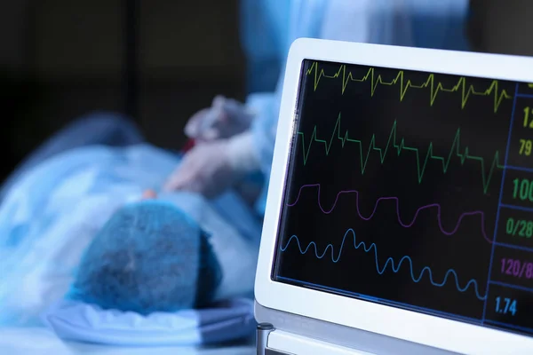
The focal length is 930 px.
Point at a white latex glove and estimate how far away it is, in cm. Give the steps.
Location: (215, 166)
Edges: (163, 188), (254, 149)
Size in the image = √((254 - 163)² + (188 - 149)²) = 99 px
Real size ≈ 15.7 cm
Distance from the camera = focal length · real size / size in the image = 930 · 15.7 / 99 = 147.5 cm
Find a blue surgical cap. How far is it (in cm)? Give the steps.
Location: (147, 262)
Edges: (78, 271), (213, 255)
Size in the image = √((213 - 78)² + (271 - 255)²) = 136 px
Real size ≈ 18.3 cm
Distance from the camera = focal length · real size / size in the image = 930 · 18.3 / 136 = 125.1 cm
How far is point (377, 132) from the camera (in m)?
0.956
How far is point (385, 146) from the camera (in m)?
0.950
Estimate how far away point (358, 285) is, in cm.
95.1
